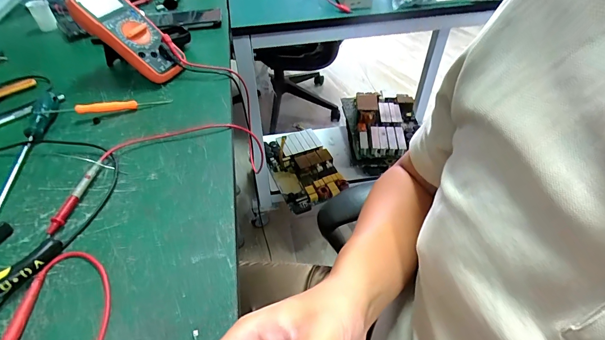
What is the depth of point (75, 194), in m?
0.372
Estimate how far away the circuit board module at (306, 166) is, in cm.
119.8
